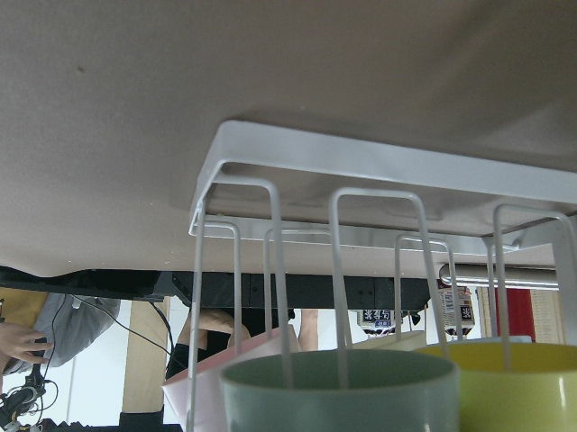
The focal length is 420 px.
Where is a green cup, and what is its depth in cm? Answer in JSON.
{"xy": [339, 391], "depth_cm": 10.3}
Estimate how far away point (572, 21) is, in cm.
9.0
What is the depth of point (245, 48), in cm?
10.1
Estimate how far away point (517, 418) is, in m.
0.130
